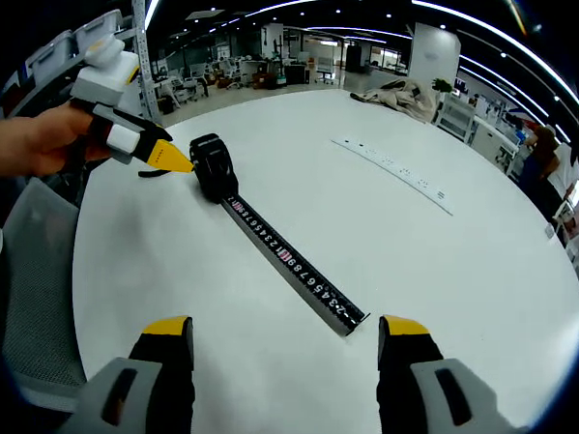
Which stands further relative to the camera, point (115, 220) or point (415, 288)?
point (115, 220)

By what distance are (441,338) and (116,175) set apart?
67.3 cm

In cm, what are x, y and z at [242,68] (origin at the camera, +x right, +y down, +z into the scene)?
(-118.6, -381.5, 410.3)

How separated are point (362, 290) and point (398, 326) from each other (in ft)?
0.367

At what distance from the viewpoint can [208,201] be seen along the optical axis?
0.939 feet

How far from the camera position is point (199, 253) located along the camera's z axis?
0.224 meters

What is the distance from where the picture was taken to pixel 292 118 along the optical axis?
533 mm

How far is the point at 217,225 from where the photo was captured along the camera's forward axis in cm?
25.4

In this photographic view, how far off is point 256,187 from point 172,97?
14.524 ft

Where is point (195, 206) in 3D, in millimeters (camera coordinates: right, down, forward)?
(-138, -16, 280)

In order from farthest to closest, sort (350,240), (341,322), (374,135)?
(374,135)
(350,240)
(341,322)

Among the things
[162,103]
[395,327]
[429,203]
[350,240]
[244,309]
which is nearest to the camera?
[395,327]

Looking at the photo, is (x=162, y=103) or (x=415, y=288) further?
(x=162, y=103)

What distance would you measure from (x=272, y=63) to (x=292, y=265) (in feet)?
17.691

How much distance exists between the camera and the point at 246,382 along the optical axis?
0.131 meters

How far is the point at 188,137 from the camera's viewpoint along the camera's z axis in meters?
0.462

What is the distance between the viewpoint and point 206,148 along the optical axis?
24.4cm

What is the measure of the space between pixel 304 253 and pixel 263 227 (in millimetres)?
58

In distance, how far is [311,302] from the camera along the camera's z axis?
0.599 feet

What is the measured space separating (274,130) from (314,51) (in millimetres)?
5880

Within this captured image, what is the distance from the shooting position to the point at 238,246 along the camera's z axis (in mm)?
232

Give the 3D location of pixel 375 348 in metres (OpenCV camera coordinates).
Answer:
(0.082, 0.124, 0.152)

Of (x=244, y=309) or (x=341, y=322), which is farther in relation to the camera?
(x=244, y=309)
